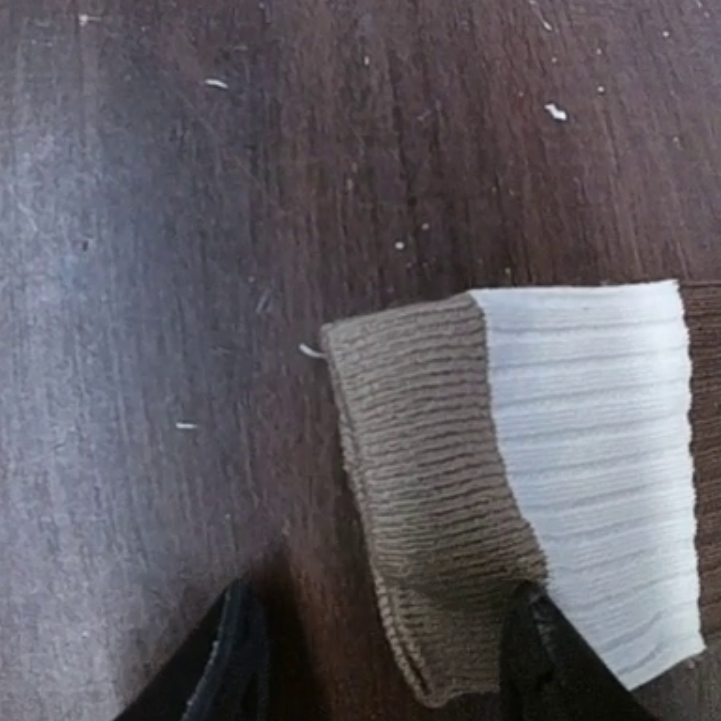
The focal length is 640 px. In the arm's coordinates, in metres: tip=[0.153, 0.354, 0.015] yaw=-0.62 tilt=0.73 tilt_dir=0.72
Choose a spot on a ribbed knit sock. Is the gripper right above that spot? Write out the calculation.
Ribbed knit sock: at (616, 447)
Where the gripper would land: (378, 608)
Gap right in the picture: about 0.047 m
Gap up in the picture: about 0.026 m
Picture right, in the arm's axes = (cos(yaw), sin(yaw)) = (cos(-0.62), sin(-0.62)) = (0.814, -0.581)
Picture up, in the arm's axes = (-sin(yaw), cos(yaw)) = (0.581, 0.814)
Move = gap right * picture right + gap up * picture up = 0.047 * (0.814, -0.581) + 0.026 * (0.581, 0.814) = (0.053, -0.006) m
Target = tip + move = (0.153, 0.354) + (0.053, -0.006) = (0.206, 0.348) m
Length of the move = sqrt(0.053^2 + (-0.006)^2) = 0.053 m
Lined up (within 0.02 m)? 0.053 >= 0.02, so no
